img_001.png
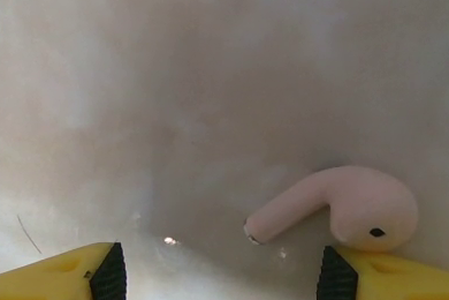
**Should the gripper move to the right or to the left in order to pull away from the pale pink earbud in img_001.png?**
left

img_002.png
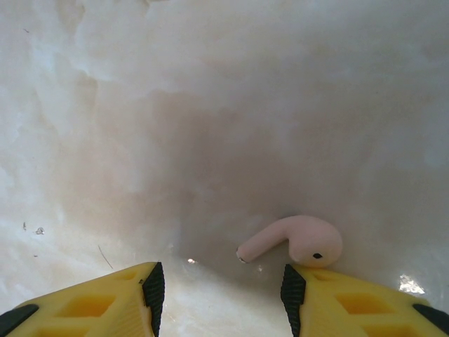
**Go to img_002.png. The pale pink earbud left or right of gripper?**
right

